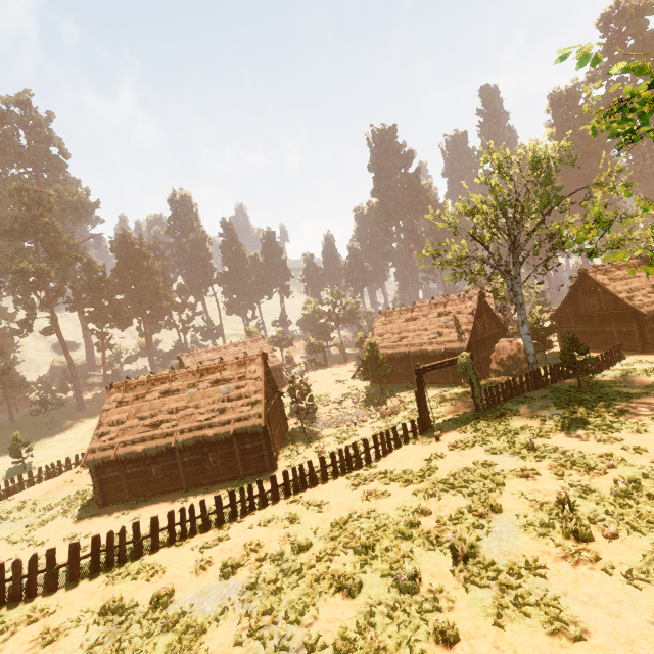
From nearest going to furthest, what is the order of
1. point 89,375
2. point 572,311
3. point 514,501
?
point 514,501 → point 572,311 → point 89,375

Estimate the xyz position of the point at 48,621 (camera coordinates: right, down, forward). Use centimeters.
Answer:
(-830, 878, 974)

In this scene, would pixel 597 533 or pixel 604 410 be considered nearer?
pixel 597 533

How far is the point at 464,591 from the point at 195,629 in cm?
690

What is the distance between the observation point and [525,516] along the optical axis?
387 inches

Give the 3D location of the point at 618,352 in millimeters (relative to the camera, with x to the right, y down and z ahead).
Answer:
(24173, 2074, 27094)

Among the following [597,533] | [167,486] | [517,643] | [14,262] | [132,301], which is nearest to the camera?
[517,643]

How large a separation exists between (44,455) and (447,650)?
43.4 meters

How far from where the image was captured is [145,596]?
10203mm

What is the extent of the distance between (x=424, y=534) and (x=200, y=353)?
1570 inches

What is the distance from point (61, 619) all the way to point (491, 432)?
697 inches

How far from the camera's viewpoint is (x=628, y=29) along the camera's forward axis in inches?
2437

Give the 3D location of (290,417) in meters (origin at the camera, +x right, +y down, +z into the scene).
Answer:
(-3.78, 9.43, 34.09)

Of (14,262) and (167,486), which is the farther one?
(14,262)

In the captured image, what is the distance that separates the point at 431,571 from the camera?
8586 mm

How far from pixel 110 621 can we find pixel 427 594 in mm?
8933

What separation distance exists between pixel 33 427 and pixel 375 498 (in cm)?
5497

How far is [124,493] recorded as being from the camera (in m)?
22.5

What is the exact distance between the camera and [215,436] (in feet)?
72.3

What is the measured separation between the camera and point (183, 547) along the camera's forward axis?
41.1 feet

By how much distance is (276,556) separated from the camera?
10.5 meters

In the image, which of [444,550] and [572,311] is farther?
[572,311]

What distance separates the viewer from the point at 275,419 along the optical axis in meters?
26.7
